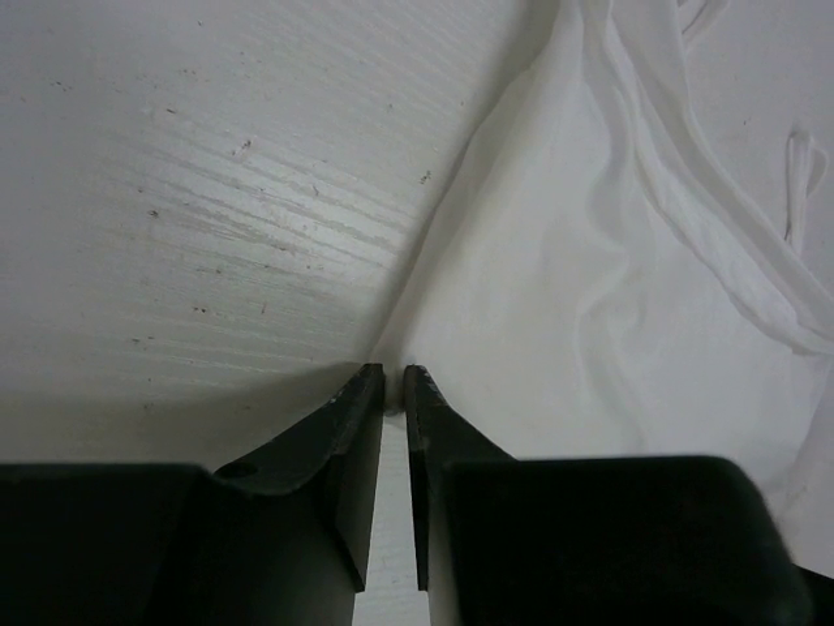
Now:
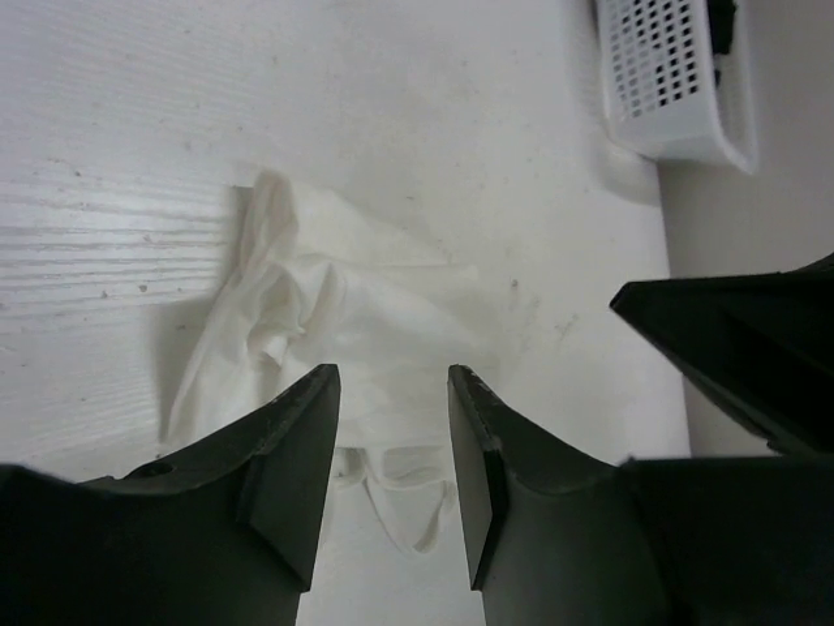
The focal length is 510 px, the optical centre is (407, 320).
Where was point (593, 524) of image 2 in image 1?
on the gripper
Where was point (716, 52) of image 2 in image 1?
out of view
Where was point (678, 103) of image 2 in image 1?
out of view
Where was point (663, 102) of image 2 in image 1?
out of view
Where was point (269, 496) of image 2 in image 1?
on the gripper
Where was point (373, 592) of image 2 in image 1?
out of view
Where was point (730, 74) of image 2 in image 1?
out of view
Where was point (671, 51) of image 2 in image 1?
out of view
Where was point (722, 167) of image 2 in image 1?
out of view
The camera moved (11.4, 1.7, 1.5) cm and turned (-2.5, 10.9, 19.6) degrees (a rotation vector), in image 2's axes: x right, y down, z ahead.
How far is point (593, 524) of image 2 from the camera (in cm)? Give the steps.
Match in image 1: it moves with the camera, so can't triangulate
Estimated depth ≈ 4.6 cm
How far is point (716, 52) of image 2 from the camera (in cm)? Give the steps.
Match in image 1: out of view, so can't triangulate
Estimated depth ≈ 61.2 cm
